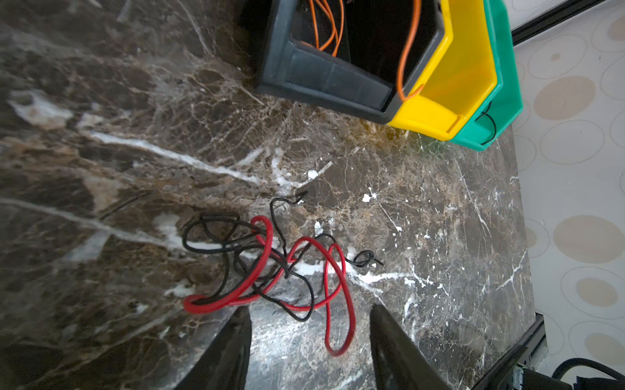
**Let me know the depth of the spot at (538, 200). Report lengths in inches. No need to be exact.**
23 inches or so.

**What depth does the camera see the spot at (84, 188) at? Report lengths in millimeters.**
The depth is 95 millimeters.

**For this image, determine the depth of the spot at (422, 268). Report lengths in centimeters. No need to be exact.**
Approximately 25 centimeters.

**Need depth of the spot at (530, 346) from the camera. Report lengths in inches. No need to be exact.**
The spot at (530, 346) sits about 18 inches away.

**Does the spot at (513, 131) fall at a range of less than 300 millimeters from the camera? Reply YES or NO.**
NO

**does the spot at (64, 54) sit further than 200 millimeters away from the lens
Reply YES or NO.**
NO

